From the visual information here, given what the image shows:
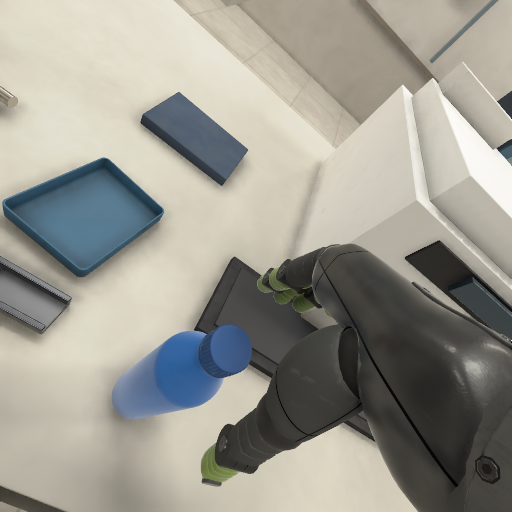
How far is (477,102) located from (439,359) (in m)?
0.84

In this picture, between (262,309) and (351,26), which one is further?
(351,26)

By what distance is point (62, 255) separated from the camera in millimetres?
392

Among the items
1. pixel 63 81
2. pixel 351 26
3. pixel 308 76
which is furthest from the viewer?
pixel 308 76

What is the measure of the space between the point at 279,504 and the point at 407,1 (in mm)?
4261

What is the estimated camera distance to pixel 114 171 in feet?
1.69

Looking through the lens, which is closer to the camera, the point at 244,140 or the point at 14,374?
the point at 14,374

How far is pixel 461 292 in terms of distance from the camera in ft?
1.56

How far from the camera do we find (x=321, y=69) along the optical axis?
359.8 cm

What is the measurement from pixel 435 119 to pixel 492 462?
2.266 ft

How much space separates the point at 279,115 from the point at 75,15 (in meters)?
0.61

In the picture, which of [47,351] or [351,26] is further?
[351,26]

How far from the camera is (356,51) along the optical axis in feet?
11.06

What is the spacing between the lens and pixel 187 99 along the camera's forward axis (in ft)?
2.35

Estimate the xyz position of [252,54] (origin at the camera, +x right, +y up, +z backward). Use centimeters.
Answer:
(-3.6, 209.6, -298.9)

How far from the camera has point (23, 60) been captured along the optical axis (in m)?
0.54

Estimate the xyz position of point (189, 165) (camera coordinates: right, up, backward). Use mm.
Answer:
(-150, 205, -650)

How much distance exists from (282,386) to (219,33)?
3492 millimetres

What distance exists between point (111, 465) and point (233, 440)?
12.56 inches

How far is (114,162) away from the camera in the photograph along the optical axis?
1.783ft

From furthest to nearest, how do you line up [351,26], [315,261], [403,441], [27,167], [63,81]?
[351,26] > [63,81] > [27,167] > [315,261] > [403,441]

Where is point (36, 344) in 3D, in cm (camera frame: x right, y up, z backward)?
(-27.2, -11.0, -35.7)

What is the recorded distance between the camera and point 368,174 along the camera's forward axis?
61.0 centimetres
